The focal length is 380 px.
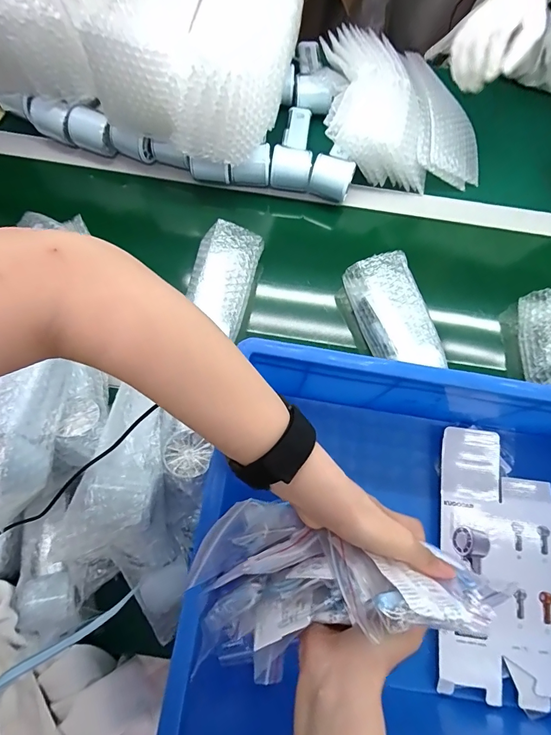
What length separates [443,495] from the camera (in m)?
0.473

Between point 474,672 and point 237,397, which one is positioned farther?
point 474,672

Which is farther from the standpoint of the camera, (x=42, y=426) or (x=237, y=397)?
(x=42, y=426)

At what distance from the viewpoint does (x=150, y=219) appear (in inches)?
31.06

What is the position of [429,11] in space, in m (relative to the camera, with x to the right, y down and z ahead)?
(0.501, -1.159, 1.254)

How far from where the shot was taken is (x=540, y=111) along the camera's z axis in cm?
68.2

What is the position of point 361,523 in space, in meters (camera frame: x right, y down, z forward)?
(0.058, 0.105, 0.259)

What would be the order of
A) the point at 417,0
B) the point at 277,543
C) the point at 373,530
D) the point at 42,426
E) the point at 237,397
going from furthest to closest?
the point at 417,0, the point at 42,426, the point at 277,543, the point at 373,530, the point at 237,397

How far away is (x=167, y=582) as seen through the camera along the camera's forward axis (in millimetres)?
407

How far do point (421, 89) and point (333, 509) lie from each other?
63.8 cm

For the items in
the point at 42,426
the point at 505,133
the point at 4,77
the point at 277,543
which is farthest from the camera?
the point at 505,133

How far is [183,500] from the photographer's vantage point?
1.307 ft

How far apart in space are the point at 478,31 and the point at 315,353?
452 millimetres

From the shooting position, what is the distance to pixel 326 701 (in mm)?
231

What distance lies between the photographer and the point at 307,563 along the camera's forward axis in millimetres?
290

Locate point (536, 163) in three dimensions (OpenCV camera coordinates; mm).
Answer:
(439, -342, 646)

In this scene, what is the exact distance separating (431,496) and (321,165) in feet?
1.593

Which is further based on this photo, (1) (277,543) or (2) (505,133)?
(2) (505,133)

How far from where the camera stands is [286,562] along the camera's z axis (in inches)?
11.70

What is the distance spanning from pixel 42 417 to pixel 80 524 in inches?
4.68

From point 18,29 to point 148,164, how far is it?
201mm

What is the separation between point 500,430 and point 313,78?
0.596 m

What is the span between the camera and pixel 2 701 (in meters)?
0.305
